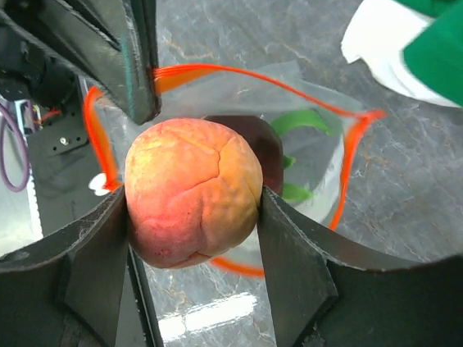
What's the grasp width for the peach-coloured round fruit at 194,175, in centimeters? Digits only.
5.5
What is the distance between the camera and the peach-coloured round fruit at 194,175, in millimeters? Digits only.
122
